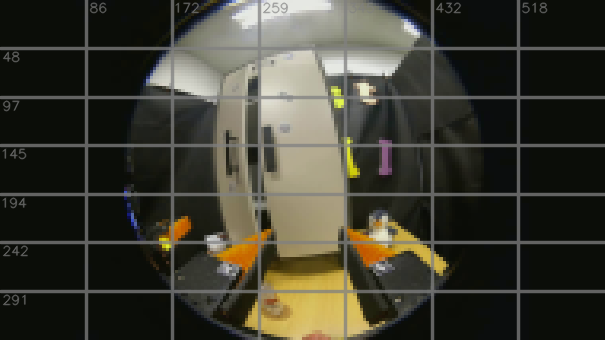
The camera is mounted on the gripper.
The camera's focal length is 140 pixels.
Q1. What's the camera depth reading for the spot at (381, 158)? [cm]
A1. ~92.2 cm

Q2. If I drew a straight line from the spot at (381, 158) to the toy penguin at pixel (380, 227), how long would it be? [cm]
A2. ~64.5 cm

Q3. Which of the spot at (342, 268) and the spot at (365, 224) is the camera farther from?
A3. The spot at (365, 224)

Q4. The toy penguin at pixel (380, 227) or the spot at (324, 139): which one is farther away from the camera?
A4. The toy penguin at pixel (380, 227)

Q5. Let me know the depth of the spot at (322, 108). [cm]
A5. ~40.2 cm

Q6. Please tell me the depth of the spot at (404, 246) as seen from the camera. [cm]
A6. ~44.9 cm

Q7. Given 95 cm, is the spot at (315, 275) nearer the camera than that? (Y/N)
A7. Y

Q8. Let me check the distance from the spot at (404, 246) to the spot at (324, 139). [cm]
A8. ~63.3 cm

